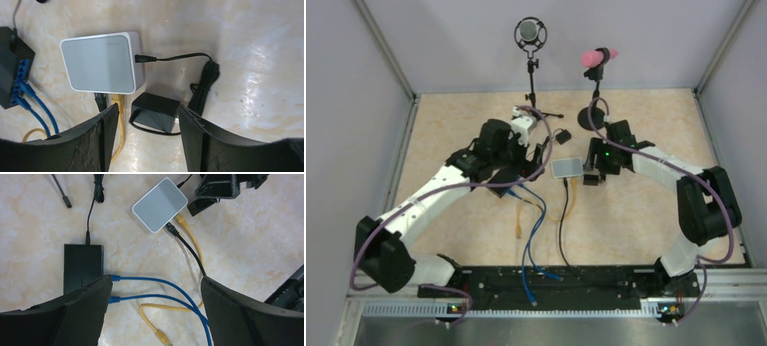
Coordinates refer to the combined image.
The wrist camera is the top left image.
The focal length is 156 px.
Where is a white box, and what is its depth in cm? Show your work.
Position in the image: (100, 61)
Endpoints: (99, 34), (106, 92)
Size in the image = sqrt((106 - 99)^2 + (92 - 34)^2) = 58 px
Real size ≈ 6.9 cm
Distance = focal length * real size / size in the image = 156 * 6.9 / 58 = 18.6 cm
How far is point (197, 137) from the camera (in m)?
0.09
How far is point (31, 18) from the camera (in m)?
0.23
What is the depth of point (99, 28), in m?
0.19
